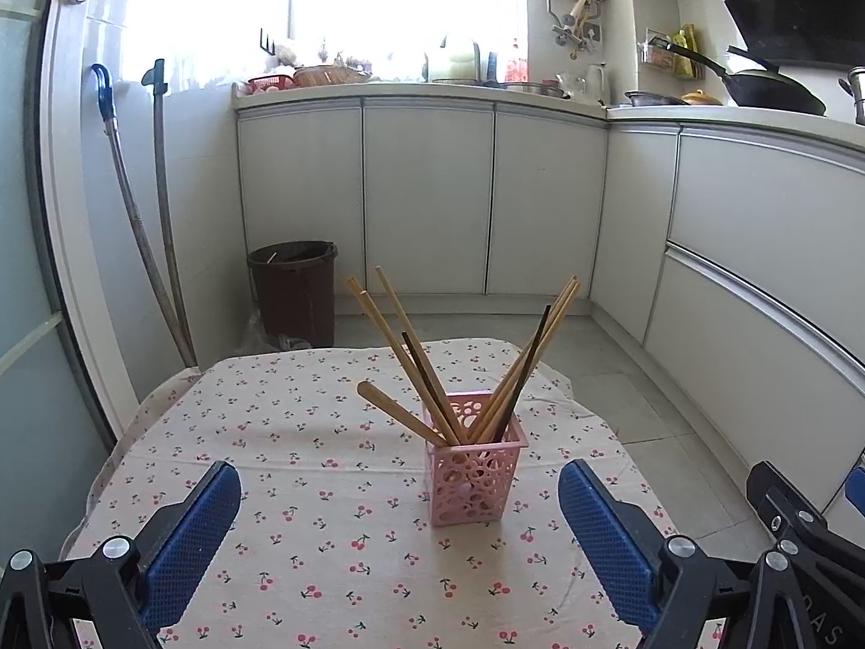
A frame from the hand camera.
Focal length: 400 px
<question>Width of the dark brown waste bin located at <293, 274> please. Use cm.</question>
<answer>roughly 21.9 centimetres</answer>
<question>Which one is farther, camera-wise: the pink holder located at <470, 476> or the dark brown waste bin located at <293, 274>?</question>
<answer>That would be the dark brown waste bin.</answer>
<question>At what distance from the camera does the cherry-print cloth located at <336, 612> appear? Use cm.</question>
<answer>It's roughly 26.1 centimetres from the lens.</answer>
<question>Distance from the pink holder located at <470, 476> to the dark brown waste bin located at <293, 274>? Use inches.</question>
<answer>Close to 32.2 inches.</answer>
